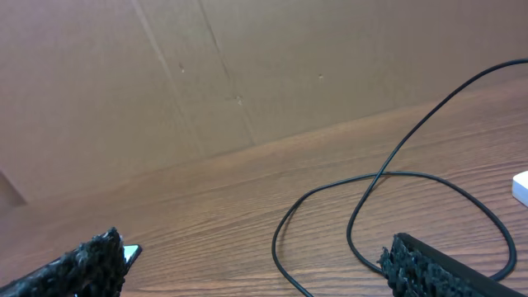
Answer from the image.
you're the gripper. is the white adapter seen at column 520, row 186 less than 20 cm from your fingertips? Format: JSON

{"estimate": false}

